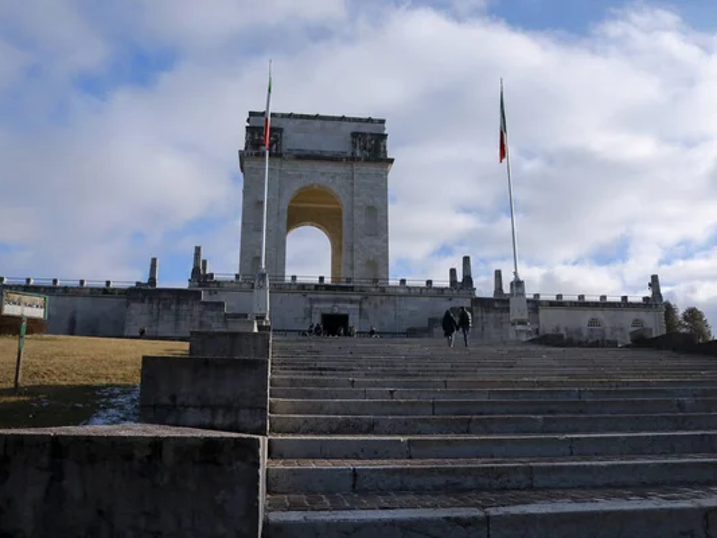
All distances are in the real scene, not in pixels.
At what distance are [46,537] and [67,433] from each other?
26.8 inches

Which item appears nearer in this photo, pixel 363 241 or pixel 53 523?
pixel 53 523

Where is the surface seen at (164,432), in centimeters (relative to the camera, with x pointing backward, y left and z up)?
(-454, 146, -123)

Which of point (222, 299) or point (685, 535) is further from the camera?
point (222, 299)

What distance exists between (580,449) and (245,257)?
106 ft

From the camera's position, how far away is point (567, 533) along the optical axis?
16.0ft

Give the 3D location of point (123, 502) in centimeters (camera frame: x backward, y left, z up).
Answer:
(-417, 163, -161)

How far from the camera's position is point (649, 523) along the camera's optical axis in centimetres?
500

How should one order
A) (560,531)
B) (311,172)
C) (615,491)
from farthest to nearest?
(311,172)
(615,491)
(560,531)

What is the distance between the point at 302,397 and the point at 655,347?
14830 mm

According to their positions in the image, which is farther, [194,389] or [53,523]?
[194,389]

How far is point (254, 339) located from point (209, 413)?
9.94ft

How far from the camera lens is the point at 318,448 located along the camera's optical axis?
6.70 m

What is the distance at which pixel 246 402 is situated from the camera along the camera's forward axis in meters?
7.10

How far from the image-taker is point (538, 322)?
130ft

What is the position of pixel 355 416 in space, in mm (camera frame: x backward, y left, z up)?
(-7768, 34, -1911)

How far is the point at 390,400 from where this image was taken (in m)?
8.56

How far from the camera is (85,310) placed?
111ft

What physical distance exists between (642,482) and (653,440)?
115 cm

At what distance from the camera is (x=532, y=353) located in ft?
53.3

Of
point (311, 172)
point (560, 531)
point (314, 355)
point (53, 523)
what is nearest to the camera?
point (53, 523)

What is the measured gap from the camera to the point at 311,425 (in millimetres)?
7539

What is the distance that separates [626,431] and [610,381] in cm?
267
